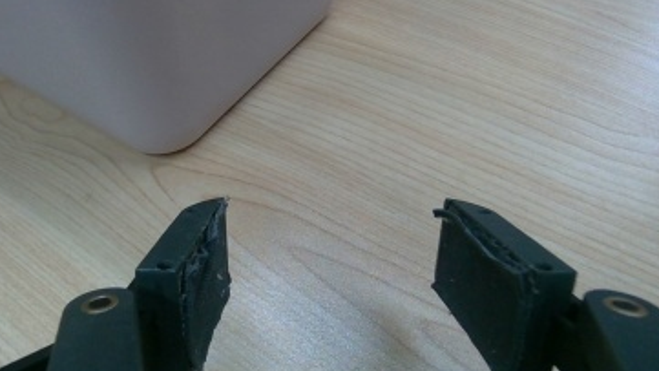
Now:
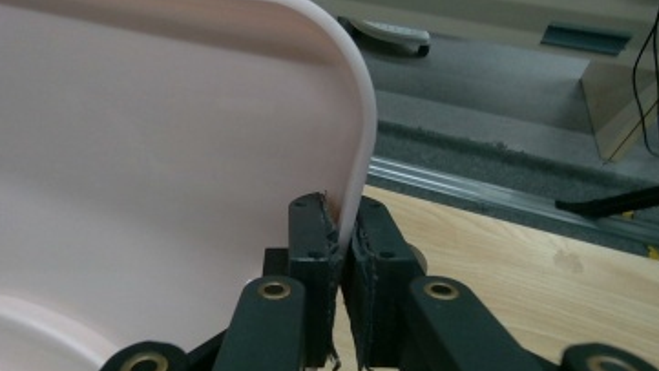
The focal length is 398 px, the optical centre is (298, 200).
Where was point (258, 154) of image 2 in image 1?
out of view
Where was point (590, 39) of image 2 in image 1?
out of view
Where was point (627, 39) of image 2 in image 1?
out of view
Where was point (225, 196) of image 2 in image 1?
out of view
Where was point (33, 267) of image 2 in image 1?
out of view
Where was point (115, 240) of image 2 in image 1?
out of view
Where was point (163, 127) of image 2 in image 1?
out of view
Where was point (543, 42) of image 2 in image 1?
out of view
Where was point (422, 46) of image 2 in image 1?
out of view
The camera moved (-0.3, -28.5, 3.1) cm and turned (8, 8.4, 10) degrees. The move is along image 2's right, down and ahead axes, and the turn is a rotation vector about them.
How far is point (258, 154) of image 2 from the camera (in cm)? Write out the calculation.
Same point in image 1: out of view, so can't triangulate
Estimated depth ≈ 13.9 cm
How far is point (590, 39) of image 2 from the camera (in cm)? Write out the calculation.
Same point in image 1: out of view, so can't triangulate
Estimated depth ≈ 112.9 cm
